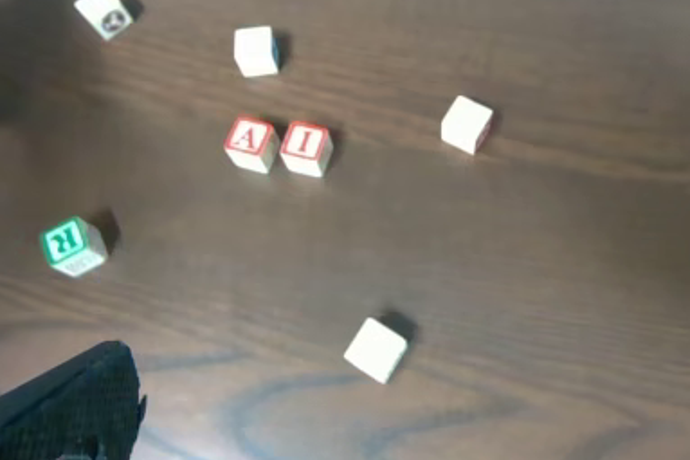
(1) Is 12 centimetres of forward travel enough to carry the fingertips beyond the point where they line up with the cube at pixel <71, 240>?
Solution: no
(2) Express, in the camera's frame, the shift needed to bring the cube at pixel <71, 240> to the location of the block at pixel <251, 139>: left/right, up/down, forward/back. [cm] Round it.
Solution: 12 centimetres to the right / 8 centimetres up / 3 centimetres forward
